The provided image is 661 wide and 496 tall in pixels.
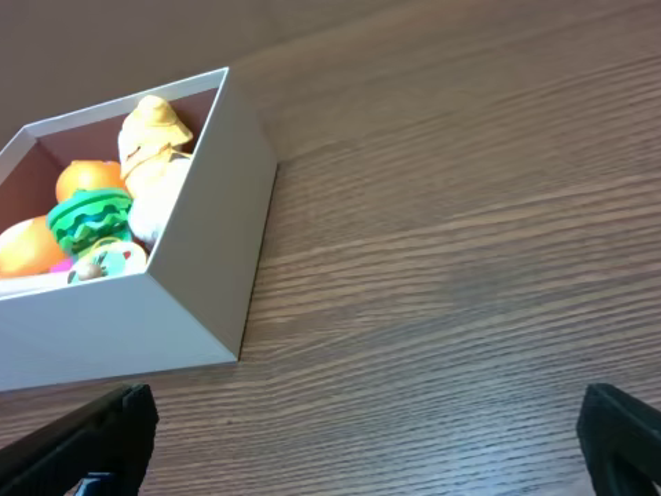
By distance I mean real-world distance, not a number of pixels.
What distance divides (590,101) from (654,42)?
9.0 cm

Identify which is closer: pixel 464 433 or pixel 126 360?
pixel 464 433

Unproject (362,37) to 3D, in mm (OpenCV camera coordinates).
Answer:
(37, -240, 506)

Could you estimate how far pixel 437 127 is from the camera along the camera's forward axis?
356 millimetres

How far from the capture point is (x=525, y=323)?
225 mm

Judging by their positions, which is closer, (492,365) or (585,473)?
(585,473)

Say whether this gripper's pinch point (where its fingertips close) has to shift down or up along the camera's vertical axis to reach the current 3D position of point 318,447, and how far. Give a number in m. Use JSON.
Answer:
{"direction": "down", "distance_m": 0.064}

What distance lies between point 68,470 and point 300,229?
0.858ft

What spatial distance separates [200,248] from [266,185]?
11.8cm

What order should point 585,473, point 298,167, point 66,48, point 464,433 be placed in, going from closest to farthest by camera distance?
point 585,473, point 464,433, point 298,167, point 66,48

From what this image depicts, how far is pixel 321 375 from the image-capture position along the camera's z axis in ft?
0.809

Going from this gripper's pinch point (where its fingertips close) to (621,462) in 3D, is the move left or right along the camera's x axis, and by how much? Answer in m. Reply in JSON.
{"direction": "right", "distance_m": 0.046}

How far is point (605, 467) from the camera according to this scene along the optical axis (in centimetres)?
8.1

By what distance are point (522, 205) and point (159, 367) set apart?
0.808 feet

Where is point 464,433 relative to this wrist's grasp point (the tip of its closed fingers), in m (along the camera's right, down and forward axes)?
(0.056, 0.051, 0.107)

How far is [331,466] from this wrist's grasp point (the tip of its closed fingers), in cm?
13.7

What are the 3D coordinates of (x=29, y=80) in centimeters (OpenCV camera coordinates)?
(-40.6, -22.7, 62.7)

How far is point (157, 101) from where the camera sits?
334mm

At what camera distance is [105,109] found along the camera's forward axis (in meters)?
0.365

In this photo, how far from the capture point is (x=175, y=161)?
31.5 centimetres

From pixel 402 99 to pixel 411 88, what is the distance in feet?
0.058

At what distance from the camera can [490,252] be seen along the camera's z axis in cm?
26.0

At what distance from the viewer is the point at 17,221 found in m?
0.357

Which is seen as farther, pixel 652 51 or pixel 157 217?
pixel 652 51

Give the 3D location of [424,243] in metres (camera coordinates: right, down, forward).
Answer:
(0.061, -0.003, 0.282)

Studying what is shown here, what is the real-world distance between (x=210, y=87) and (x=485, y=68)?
23.7 centimetres

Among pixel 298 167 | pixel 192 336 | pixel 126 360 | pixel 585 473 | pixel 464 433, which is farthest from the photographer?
pixel 298 167
